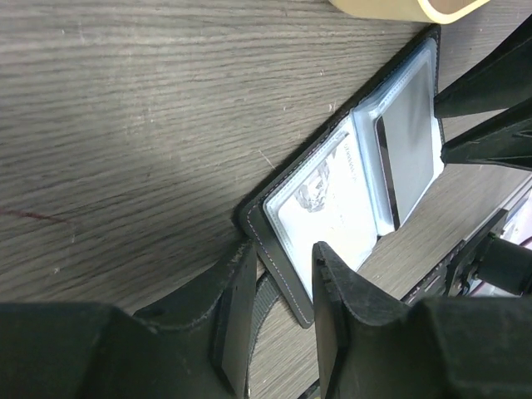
What is the Euclidean distance from the gripper fingertips to the whitish card at x=326, y=207? 3.4 cm
